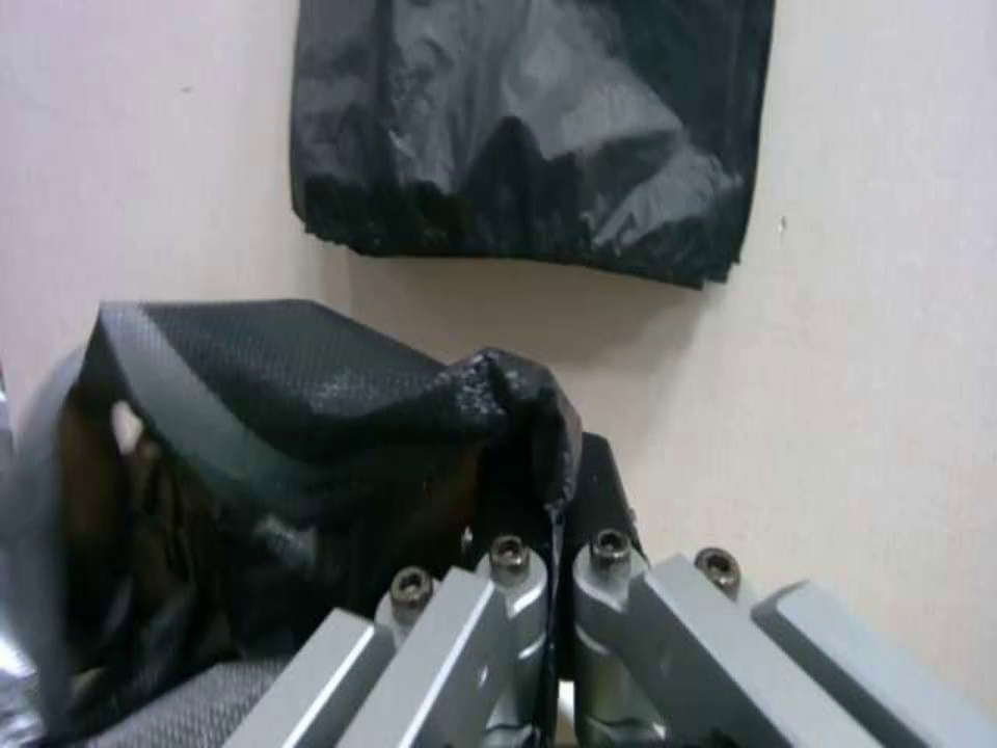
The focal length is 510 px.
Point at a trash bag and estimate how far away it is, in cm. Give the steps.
Position in the image: (551, 131)
Endpoints: (292, 114), (757, 145)
Span in pixels = √((757 − 292)² + (145 − 114)²) = 466 px
Actual span ≈ 30.3 cm
Distance = focal length × actual span / span in pixels = 510 × 30.3 / 466 = 33.2 cm
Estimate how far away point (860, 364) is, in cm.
34.9
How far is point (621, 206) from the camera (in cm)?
31.1
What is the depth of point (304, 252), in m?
0.435
